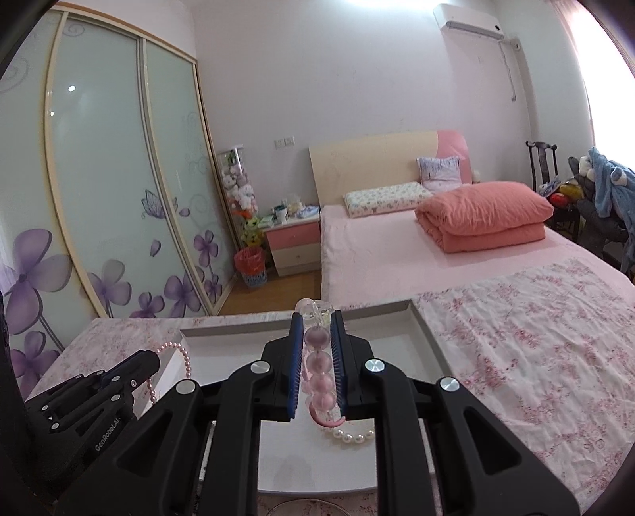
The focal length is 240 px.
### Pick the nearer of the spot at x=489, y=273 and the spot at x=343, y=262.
the spot at x=489, y=273

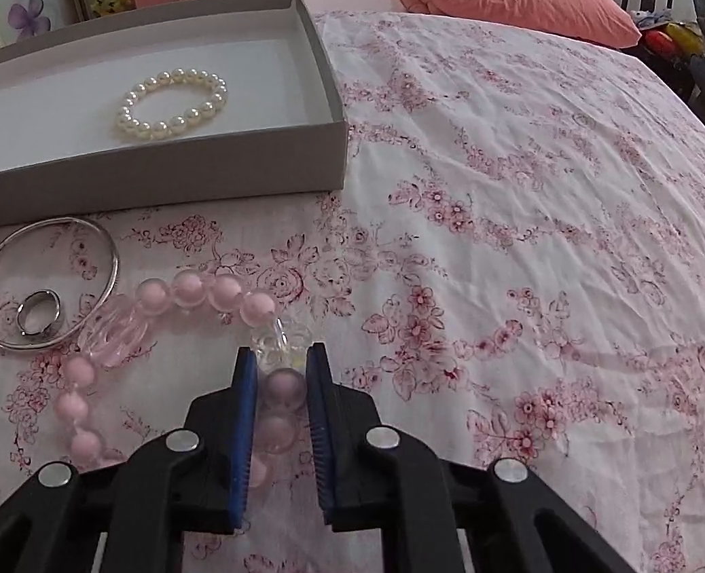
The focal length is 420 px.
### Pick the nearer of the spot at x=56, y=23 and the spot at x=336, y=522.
the spot at x=336, y=522

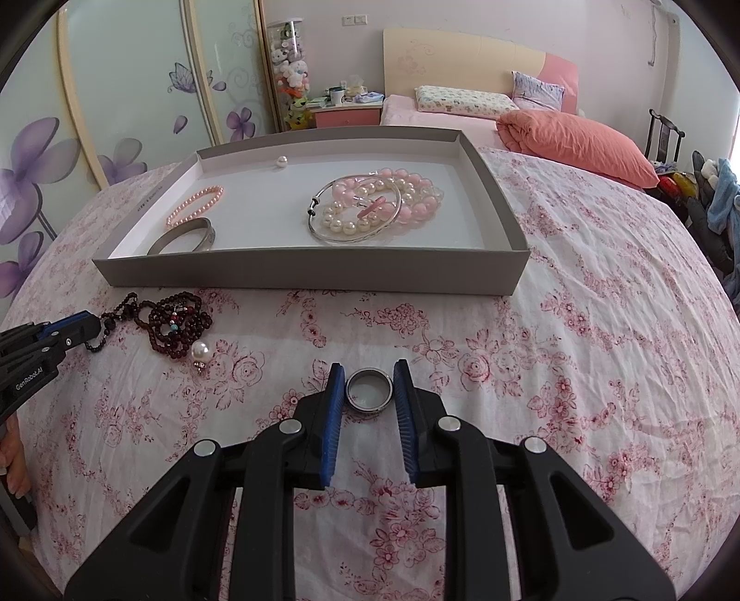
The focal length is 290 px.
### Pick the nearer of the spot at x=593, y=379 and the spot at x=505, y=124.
the spot at x=593, y=379

